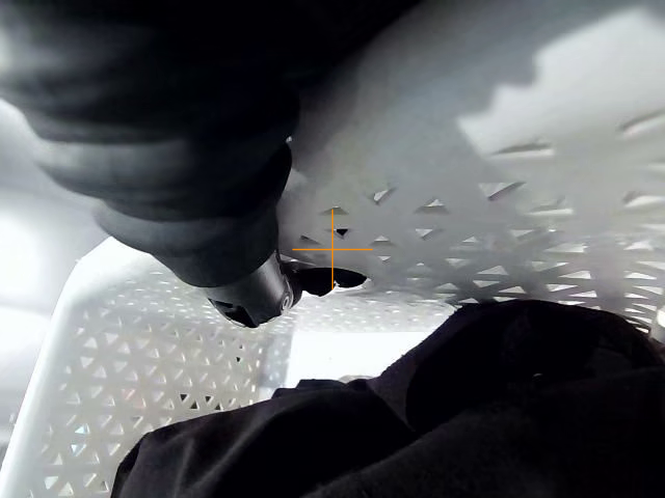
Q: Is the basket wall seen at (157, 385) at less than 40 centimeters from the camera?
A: yes
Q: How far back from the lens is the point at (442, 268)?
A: 9.8 centimeters
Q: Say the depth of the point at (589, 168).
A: 5.5 centimeters
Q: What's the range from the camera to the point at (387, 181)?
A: 7.1 centimeters
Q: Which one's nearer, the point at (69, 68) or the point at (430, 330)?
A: the point at (69, 68)
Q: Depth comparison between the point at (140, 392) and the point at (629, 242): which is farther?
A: the point at (140, 392)
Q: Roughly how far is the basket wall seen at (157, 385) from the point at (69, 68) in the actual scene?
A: 21.6 centimeters
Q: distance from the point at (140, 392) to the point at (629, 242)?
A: 24.2 centimeters
